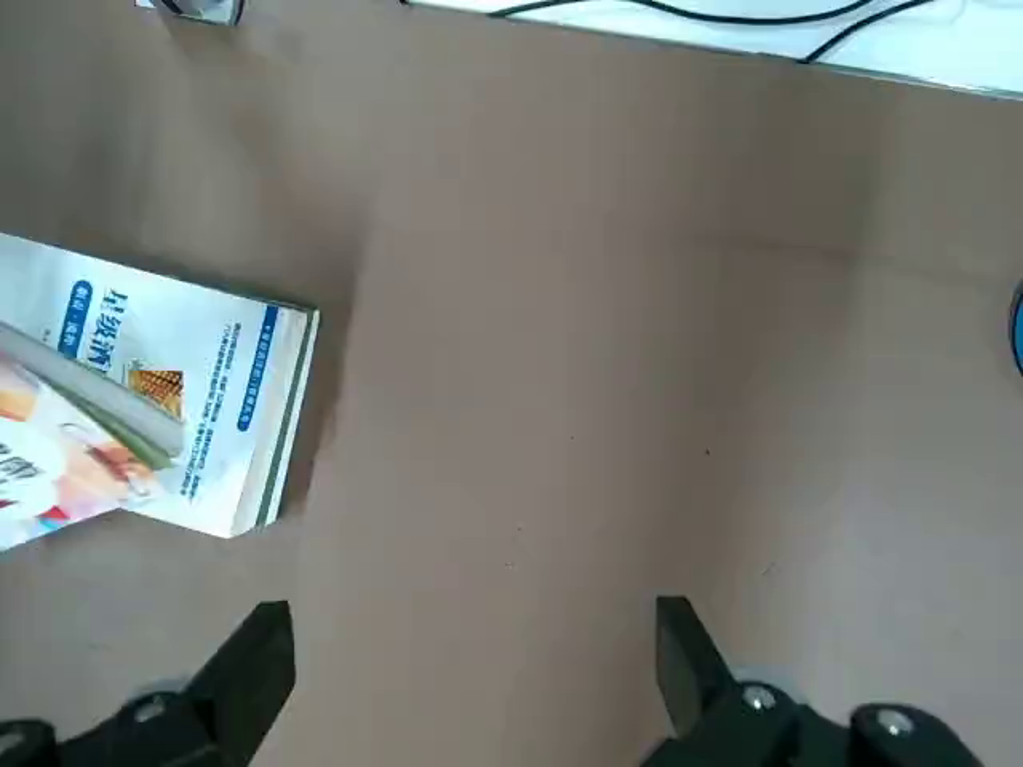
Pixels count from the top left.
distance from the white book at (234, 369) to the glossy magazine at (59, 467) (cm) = 12
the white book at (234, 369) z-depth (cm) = 43
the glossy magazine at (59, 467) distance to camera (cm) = 39
